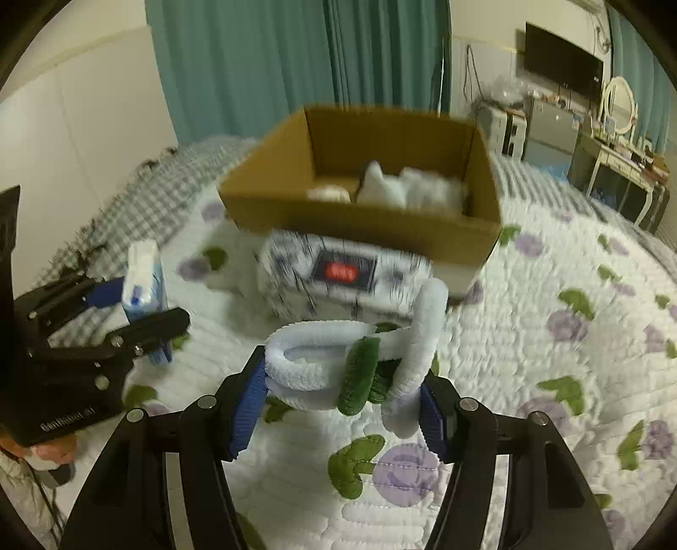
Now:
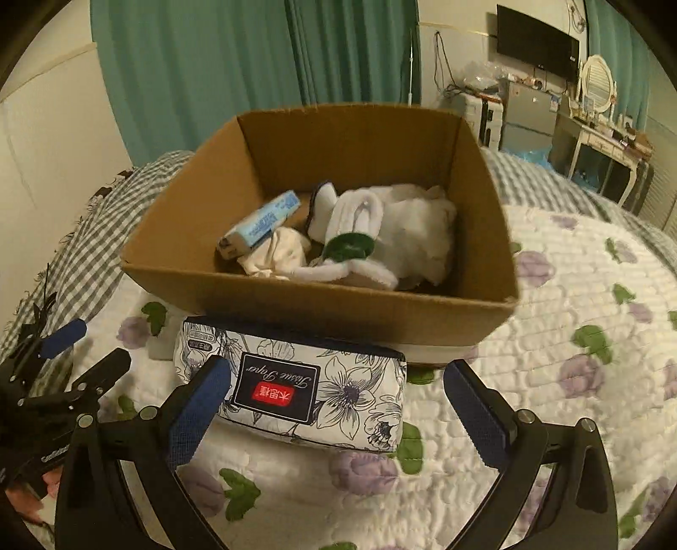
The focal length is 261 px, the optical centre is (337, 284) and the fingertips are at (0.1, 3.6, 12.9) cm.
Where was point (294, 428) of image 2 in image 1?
[357, 296]
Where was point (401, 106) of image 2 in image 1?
[432, 115]
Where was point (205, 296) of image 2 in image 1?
[289, 216]
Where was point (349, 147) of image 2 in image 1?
[390, 142]
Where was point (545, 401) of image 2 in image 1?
[537, 341]
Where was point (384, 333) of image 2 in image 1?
[417, 249]
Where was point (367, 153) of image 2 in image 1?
[403, 148]
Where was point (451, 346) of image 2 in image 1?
[458, 266]
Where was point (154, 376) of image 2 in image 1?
[211, 305]
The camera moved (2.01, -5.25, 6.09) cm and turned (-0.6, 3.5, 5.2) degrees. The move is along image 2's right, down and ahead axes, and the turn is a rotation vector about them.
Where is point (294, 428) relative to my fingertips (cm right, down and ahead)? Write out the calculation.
In image 1: (357, 296)
Lens distortion: too large to triangulate
Depth by eye ≈ 9.2 cm
Right of the camera ≈ -1.7 cm
Down from the camera ≈ 5.8 cm
Offset = (right, down, depth) − fingertips = (-1.7, 5.8, 9.2) − (0.1, 3.6, 12.9) = (-1.8, 2.2, -3.7) cm
Would the fingertips close on that exact spot? maybe
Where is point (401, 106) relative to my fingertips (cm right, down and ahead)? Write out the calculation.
In image 1: (432, 115)
Lens distortion: too large to triangulate
Depth by eye ≈ 17.9 cm
Right of the camera ≈ 5.4 cm
Down from the camera ≈ -15.0 cm
Offset = (right, down, depth) − fingertips = (5.4, -15.0, 17.9) − (0.1, 3.6, 12.9) = (5.3, -18.6, 5.0) cm
Would the fingertips close on that exact spot? no
